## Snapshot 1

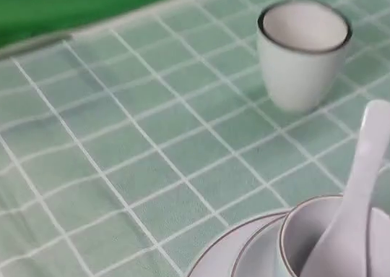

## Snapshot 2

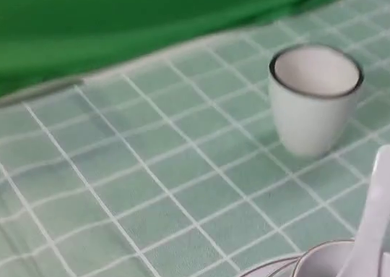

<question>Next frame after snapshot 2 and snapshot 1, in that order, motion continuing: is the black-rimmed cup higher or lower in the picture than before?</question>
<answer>higher</answer>
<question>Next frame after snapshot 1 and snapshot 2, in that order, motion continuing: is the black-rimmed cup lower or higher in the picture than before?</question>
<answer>lower</answer>
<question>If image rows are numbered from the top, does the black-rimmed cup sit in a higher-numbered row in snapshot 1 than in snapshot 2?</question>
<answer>no</answer>
